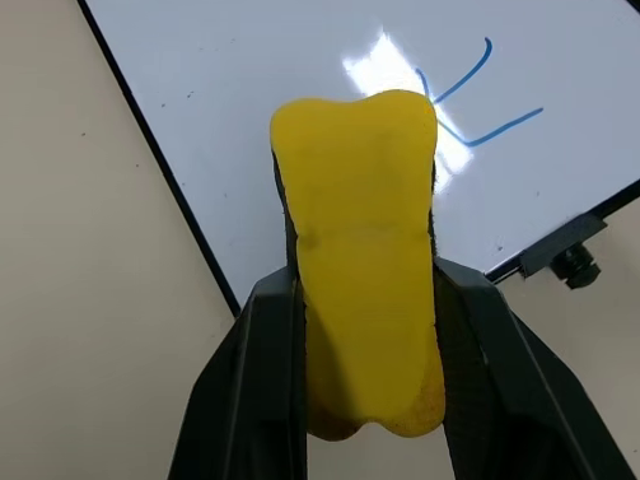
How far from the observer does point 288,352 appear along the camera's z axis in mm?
70

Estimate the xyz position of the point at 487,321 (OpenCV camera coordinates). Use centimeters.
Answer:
(2.5, 1.2, 7.5)

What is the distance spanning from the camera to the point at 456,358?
0.263ft

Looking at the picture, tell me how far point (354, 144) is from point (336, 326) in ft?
0.115

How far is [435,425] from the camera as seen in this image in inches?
3.44

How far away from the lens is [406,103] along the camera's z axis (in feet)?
0.327

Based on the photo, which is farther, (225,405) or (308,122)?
(308,122)

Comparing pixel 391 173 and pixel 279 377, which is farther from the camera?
pixel 391 173

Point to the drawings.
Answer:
[468,143]

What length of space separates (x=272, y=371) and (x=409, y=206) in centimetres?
4.2

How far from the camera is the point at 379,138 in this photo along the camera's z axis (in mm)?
98

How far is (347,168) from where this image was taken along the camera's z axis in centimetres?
9.6

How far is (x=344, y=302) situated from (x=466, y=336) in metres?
0.023

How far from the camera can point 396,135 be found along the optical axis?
0.098 meters

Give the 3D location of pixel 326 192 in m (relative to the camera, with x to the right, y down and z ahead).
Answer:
(0.001, -0.009, 0.095)

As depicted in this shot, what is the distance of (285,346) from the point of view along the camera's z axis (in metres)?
0.071
